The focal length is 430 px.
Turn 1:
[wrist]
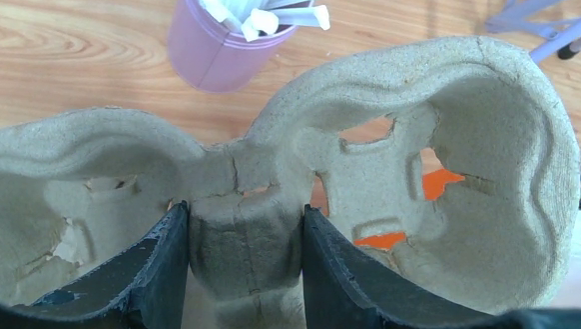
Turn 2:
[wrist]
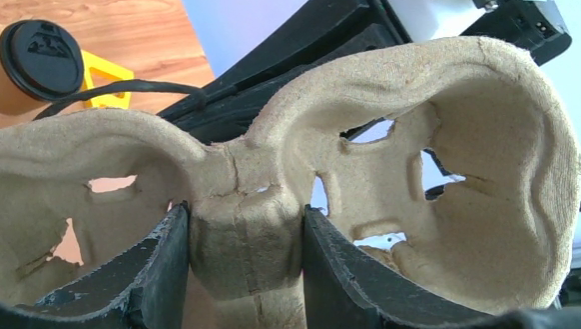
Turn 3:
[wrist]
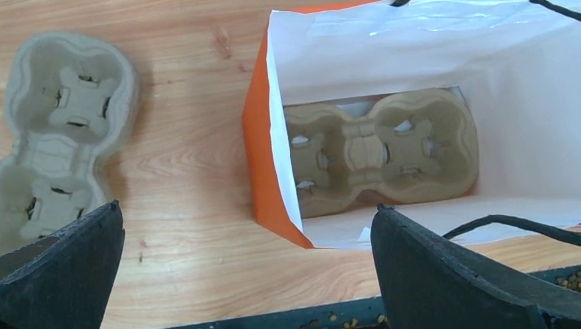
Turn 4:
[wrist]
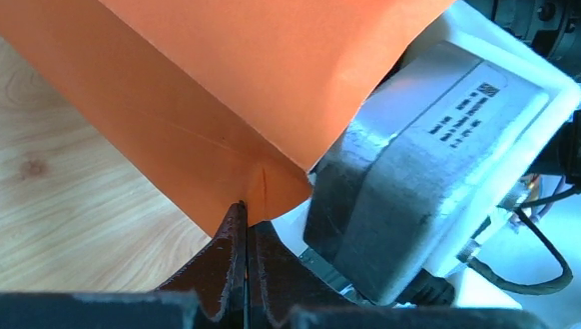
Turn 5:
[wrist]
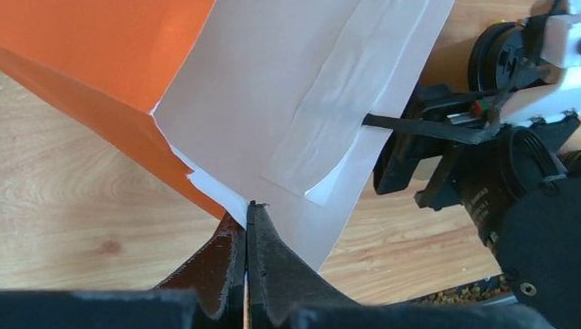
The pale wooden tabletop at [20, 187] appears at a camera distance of 307 mm.
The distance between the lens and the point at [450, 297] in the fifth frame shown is 547 mm.
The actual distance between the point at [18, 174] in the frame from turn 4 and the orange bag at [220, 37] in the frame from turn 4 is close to 220 mm.
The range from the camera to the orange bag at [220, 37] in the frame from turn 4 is 104 mm.
